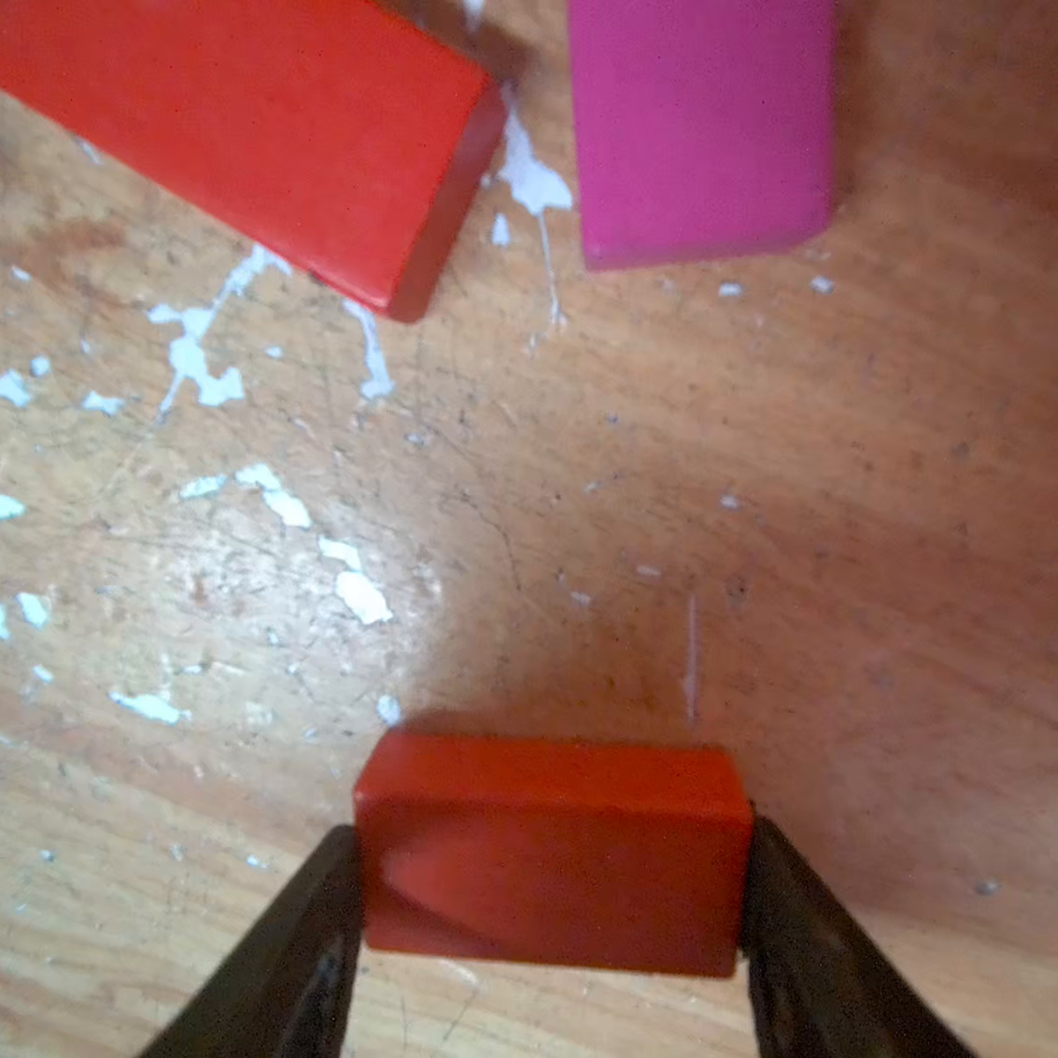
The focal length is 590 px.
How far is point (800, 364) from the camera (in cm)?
8.5
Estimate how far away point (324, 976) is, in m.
0.080
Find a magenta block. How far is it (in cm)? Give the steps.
Pixel: (704, 128)
Endpoints: (575, 135), (836, 135)
Size in the image = 836 − 575 = 261 px
Physical size ≈ 2.9 cm
Depth = focal length × physical size ÷ size in the image = 590 × 2.9 ÷ 261 = 6.6 cm
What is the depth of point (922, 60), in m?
0.077
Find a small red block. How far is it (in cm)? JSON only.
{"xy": [551, 851], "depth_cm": 8.7}
